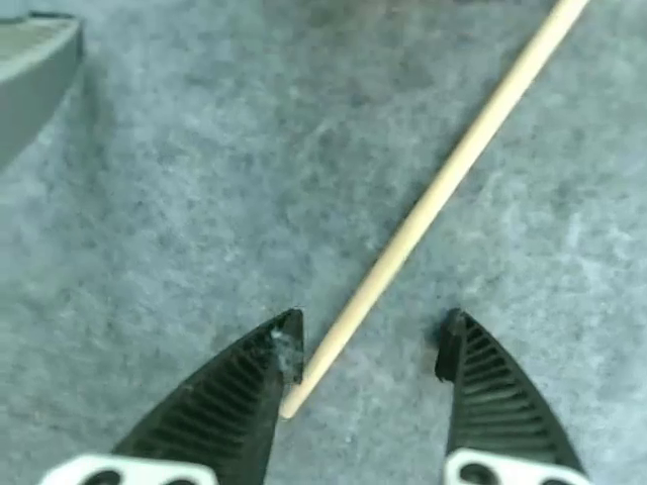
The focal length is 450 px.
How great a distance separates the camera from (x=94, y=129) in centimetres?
13.5

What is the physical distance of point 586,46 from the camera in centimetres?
11.2

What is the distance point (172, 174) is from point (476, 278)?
9.0 cm

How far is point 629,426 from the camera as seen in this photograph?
121 mm

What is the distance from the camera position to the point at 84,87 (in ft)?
0.441

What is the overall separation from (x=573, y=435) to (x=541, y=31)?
10.6 cm

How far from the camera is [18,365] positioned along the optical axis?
0.147 meters

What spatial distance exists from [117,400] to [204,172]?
77mm

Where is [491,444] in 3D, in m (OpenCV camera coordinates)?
(0.028, 0.036, 0.082)

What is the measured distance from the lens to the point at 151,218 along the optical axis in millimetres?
134

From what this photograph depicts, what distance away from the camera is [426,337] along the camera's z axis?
0.415 ft

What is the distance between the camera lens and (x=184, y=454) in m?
0.081

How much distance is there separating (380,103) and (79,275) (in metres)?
0.103

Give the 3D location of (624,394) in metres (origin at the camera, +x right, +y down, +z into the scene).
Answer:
(0.077, 0.040, 0.120)

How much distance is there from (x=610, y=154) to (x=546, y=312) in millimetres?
43

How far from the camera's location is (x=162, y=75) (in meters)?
0.130

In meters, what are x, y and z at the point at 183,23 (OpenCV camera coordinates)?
(-0.042, -0.061, 0.128)
